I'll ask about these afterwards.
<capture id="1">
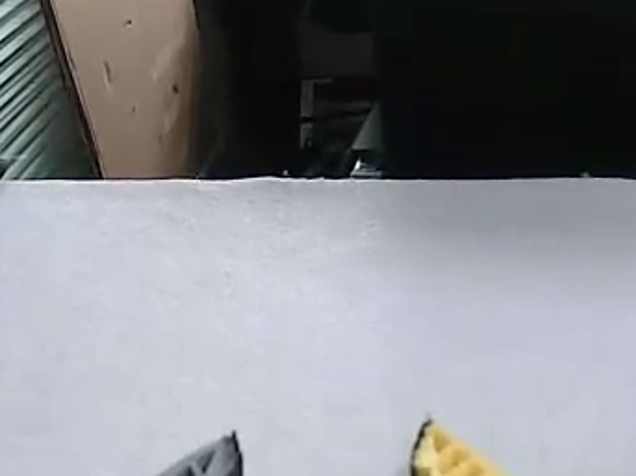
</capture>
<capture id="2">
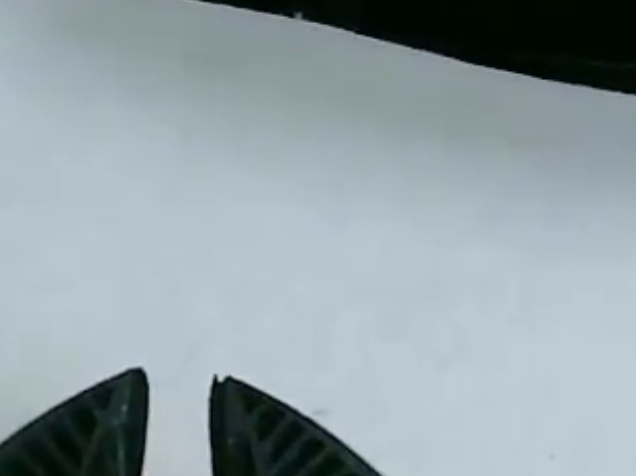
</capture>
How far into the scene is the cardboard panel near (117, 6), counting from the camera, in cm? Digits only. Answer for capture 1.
106.5
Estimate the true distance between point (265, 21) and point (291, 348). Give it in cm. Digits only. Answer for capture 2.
19.5
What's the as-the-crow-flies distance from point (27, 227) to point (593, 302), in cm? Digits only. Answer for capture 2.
19.5
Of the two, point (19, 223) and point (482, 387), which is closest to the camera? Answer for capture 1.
point (482, 387)
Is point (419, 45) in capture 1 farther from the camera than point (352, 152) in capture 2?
yes
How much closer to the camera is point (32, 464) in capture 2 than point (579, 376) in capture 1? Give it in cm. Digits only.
21.6
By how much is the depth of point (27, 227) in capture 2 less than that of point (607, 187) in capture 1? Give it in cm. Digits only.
11.9
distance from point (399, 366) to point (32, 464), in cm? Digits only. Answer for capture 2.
18.6
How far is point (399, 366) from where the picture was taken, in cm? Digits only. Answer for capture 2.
28.4
